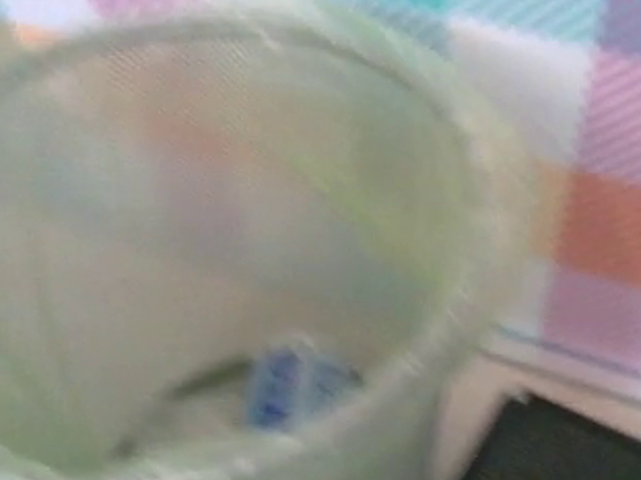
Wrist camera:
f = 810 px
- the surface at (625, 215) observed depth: 508 millimeters
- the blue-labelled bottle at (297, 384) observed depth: 469 millimeters
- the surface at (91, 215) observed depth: 469 millimeters
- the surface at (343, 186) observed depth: 475 millimeters
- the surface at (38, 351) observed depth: 469 millimeters
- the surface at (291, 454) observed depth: 259 millimeters
